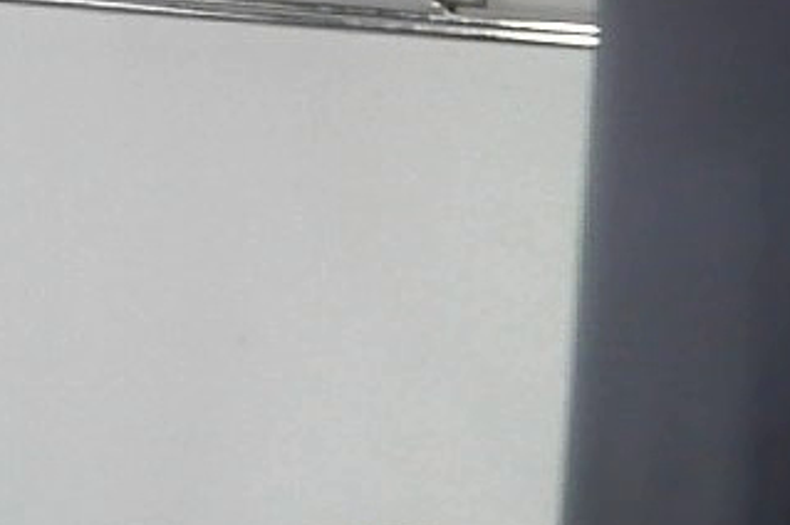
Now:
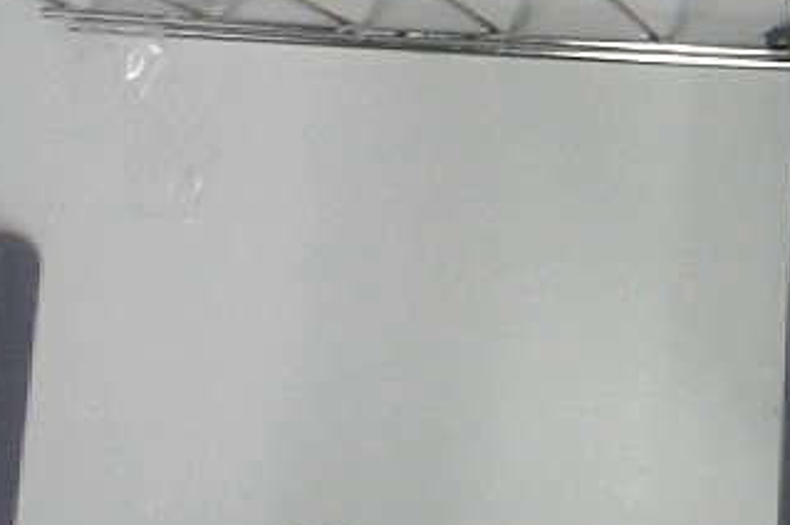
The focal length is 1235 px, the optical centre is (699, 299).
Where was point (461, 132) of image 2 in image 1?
[176, 145]
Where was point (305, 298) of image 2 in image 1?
out of view
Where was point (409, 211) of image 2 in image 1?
[109, 261]
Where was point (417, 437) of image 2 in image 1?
out of view
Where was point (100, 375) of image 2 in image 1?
out of view
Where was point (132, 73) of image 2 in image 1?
out of view
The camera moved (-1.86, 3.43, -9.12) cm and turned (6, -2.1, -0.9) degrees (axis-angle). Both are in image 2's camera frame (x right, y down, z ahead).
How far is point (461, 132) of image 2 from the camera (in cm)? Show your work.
In image 1: (176, 145)
Lens distortion: small
With the camera's turn undone = (176, 145) rotated by (-6, 2.1, 0.9) degrees = (234, 269)
Parallax in x = 234 - 461 = -227 px
Pixels from centre = 234 - 699 = -465 px
Depth = (focal length × move right - pixels from centre × move ahead) / parallax = (1235 × (-1.86) - (-465) × (-9.12)) / (-227) = (-2297.1 - 4240.8) / (-227) = -6537.9 / (-227) = 28.8 cm
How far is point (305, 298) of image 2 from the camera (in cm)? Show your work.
In image 1: out of view, so can't triangulate
Depth by eye ≈ 30.0 cm
